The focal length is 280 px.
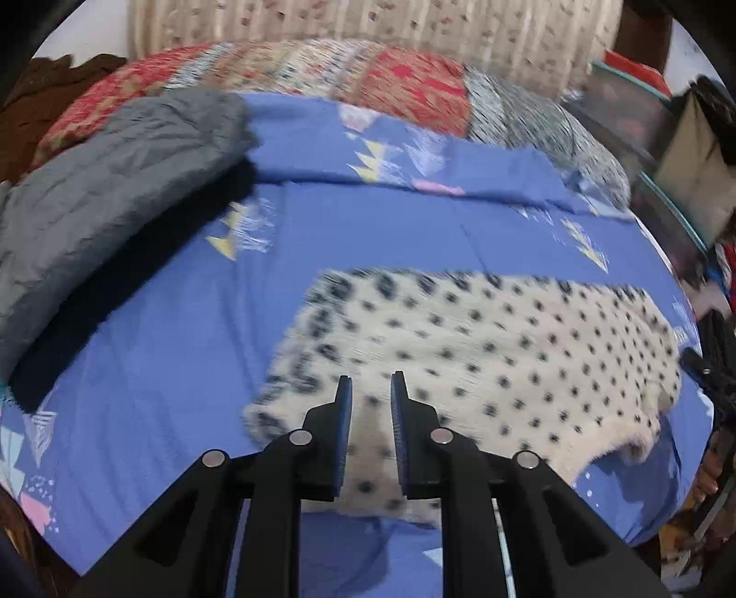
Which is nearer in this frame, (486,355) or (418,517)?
(418,517)

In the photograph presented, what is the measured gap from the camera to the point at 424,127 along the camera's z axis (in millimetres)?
449

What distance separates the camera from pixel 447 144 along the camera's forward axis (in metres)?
0.455

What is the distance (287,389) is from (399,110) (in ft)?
1.712

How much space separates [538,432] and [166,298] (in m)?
0.366

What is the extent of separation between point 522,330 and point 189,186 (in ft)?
1.254

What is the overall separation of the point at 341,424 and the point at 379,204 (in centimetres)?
35.6

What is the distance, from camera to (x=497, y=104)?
472mm

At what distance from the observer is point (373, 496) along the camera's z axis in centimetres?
13.5

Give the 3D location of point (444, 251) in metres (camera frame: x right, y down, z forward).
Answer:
(0.095, -0.078, 0.343)

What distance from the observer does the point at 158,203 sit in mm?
235

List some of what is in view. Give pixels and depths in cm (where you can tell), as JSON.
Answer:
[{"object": "blue patterned bedsheet", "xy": [184, 322], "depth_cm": 23.6}, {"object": "folded grey garment", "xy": [92, 202]}]

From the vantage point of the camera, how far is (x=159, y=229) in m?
0.260

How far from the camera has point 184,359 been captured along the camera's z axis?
0.211 m

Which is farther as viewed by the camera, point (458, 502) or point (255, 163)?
point (255, 163)

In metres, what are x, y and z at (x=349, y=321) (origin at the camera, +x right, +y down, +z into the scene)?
(-0.014, 0.006, 0.192)

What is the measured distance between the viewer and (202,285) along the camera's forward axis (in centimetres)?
26.5
